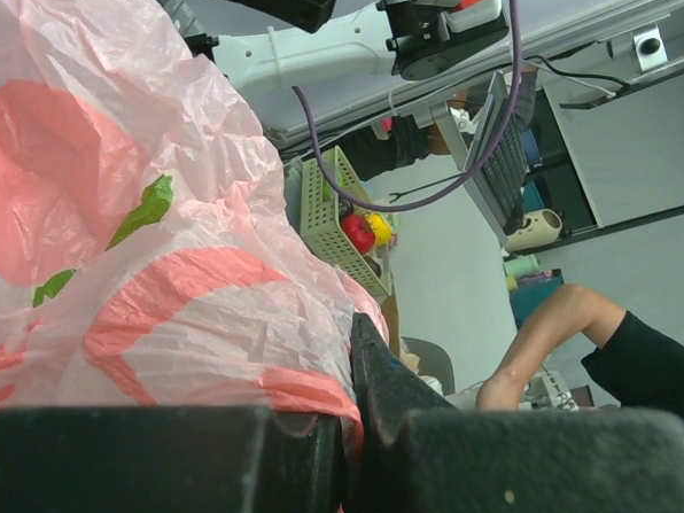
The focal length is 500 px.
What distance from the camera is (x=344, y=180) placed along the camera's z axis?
3.476 ft

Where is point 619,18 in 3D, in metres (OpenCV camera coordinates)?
(0.408, -0.349, 0.710)

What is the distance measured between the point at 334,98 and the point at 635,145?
2.799 m

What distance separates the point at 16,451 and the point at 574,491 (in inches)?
1.38

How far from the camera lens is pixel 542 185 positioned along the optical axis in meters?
3.089

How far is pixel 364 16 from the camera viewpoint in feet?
1.763

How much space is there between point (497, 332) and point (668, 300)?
878 millimetres

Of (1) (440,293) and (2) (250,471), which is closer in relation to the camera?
(2) (250,471)

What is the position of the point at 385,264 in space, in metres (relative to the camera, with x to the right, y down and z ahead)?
(0.099, 0.018, 1.135)

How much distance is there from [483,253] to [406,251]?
45.8 centimetres

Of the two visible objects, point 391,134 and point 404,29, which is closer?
point 404,29

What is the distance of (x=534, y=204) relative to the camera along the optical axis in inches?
118.16

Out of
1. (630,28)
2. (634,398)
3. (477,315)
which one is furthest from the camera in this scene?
(477,315)

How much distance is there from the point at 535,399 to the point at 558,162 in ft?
8.250

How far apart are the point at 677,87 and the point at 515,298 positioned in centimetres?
177.3

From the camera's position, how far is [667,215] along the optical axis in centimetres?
266.8

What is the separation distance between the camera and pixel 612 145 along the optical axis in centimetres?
302.7

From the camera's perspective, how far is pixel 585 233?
110.51 inches

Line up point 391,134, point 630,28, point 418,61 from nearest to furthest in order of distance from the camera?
point 418,61 < point 630,28 < point 391,134

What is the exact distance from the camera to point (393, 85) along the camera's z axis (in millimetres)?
833

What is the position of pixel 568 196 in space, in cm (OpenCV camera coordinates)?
(138.4, -36.4, 297.9)

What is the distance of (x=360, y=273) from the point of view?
1010mm

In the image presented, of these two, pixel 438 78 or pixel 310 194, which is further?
pixel 310 194
